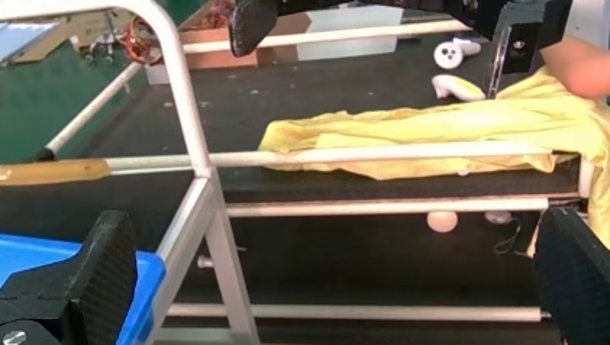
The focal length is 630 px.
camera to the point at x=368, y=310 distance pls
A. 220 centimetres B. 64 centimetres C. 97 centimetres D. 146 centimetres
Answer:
D.
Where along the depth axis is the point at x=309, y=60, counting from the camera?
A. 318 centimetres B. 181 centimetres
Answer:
B.
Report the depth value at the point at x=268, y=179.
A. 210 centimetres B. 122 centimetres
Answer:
B.
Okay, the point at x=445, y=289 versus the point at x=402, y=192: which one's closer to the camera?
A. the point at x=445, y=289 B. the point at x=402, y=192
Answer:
B.
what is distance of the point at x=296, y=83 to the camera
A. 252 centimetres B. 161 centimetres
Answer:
B.
